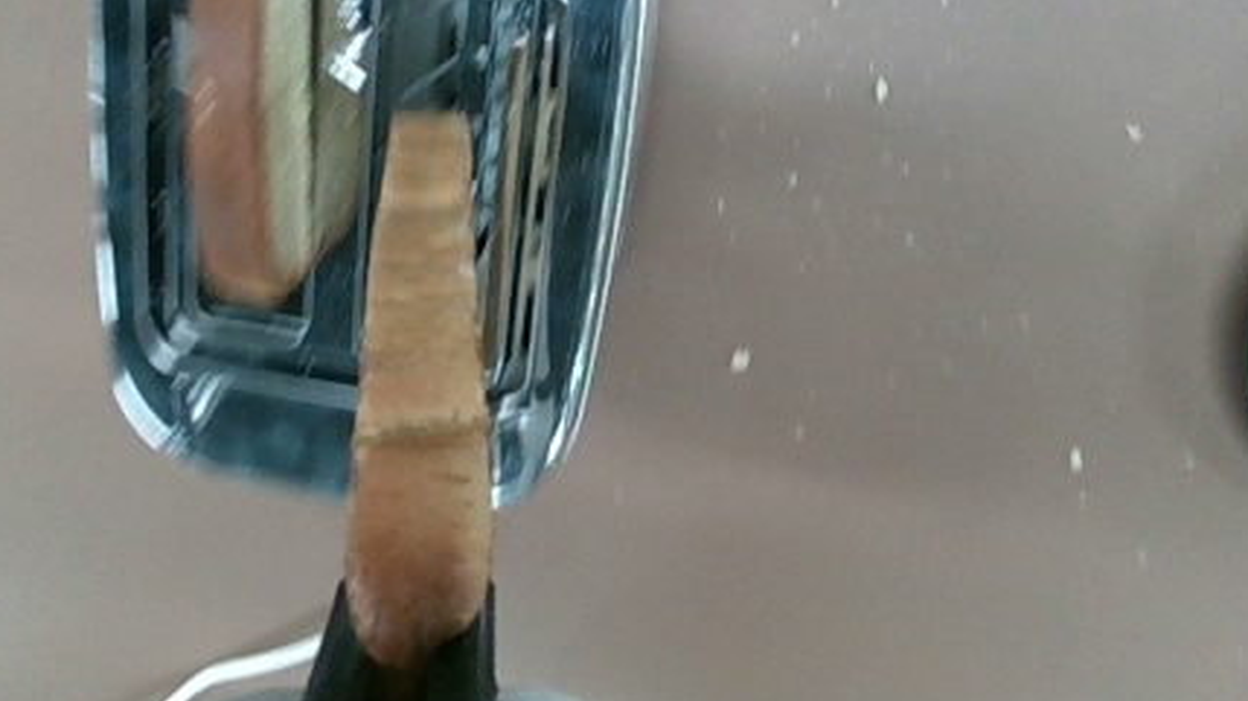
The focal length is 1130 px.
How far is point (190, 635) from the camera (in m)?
0.60
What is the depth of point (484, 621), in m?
0.15
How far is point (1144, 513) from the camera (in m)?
0.49
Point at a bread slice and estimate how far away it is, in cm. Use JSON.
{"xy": [420, 539], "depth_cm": 13.2}
